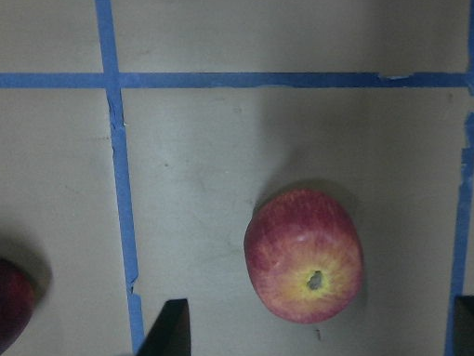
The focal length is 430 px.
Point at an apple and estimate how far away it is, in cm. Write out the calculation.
Pixel: (302, 245)
Endpoints: (281, 194), (325, 319)
Apparent size = √((325 − 281)² + (319 − 194)²) = 133 px
Actual size ≈ 8.0 cm
Depth = focal length × actual size ÷ apparent size = 430 × 8.0 ÷ 133 = 25.9 cm
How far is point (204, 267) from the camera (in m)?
0.317
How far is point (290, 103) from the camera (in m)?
0.287
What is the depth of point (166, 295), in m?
0.323
